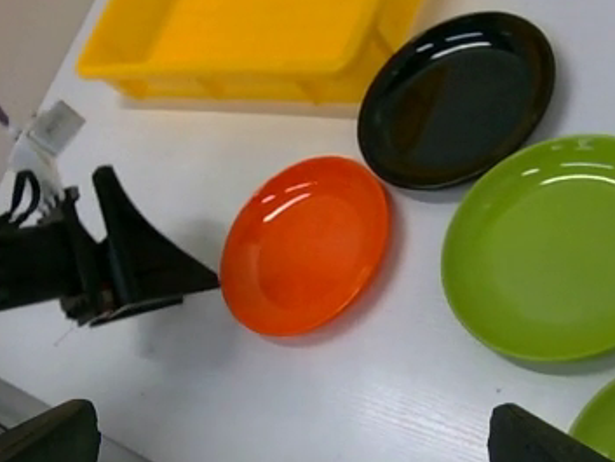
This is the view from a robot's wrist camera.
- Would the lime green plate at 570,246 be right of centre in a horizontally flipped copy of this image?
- no
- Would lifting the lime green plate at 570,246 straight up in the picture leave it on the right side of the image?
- yes
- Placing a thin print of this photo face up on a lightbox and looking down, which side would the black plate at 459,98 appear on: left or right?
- right
